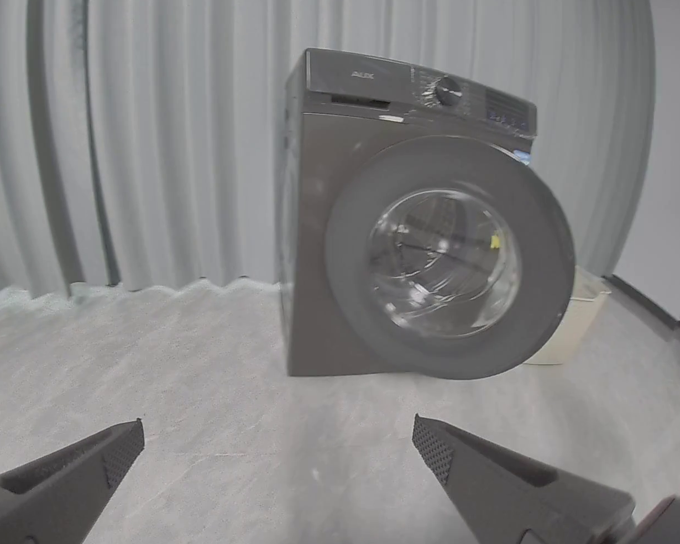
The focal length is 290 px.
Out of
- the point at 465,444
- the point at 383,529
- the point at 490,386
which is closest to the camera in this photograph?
the point at 465,444

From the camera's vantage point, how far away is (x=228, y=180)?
106.5 cm

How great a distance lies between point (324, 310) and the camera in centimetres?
74.1

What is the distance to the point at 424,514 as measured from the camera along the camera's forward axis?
0.54 metres

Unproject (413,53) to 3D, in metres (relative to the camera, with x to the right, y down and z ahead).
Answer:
(0.330, -0.846, 0.983)

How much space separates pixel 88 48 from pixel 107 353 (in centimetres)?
111.6

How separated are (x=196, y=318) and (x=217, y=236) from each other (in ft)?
1.17

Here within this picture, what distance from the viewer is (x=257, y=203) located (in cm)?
112.5

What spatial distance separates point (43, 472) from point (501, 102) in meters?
0.86

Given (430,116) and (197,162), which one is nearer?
(430,116)

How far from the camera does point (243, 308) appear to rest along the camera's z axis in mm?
1142

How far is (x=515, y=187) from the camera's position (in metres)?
0.46

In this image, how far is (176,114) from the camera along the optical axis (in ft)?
2.88

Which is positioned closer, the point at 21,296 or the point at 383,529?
the point at 383,529

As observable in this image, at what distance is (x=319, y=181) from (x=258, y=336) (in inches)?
25.39

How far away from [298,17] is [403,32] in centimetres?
40.3

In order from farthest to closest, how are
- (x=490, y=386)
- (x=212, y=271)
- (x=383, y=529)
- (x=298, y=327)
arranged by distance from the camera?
(x=212, y=271) → (x=490, y=386) → (x=298, y=327) → (x=383, y=529)

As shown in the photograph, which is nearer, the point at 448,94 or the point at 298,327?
the point at 448,94

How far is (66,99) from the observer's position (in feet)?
2.09

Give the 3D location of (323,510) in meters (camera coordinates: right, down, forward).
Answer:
(-0.009, 0.519, 0.520)

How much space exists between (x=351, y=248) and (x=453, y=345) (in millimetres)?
298

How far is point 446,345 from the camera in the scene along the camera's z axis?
60.7 cm

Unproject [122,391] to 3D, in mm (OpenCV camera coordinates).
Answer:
(-630, 363, 653)
